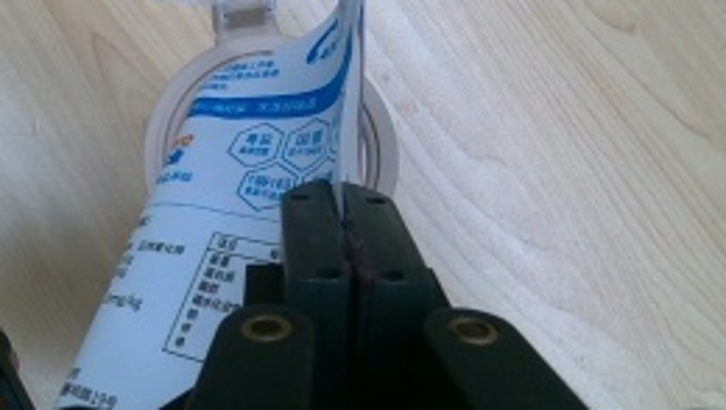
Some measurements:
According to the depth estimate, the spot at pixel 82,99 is ten inches from the camera.
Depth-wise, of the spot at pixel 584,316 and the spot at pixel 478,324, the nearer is the spot at pixel 478,324.
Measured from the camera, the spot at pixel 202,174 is six inches away.
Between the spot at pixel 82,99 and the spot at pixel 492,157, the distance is eight inches.
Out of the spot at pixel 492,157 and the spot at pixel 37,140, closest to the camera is the spot at pixel 37,140.
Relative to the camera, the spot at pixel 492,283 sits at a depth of twelve inches.
